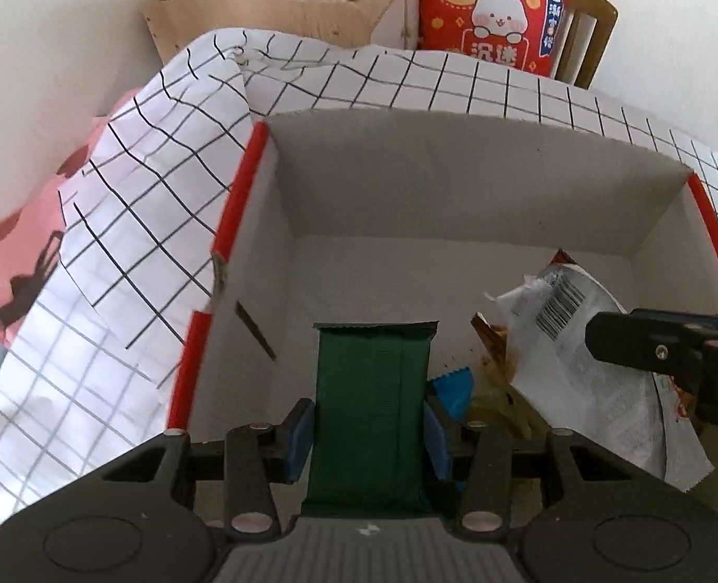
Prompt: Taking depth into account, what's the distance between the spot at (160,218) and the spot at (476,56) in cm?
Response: That's roughly 78.2 centimeters.

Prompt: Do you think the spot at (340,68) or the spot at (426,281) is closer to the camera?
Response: That would be the spot at (426,281).

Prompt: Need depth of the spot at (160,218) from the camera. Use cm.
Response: About 28.7 centimeters.

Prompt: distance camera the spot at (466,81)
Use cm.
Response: It's 37.9 centimeters away.

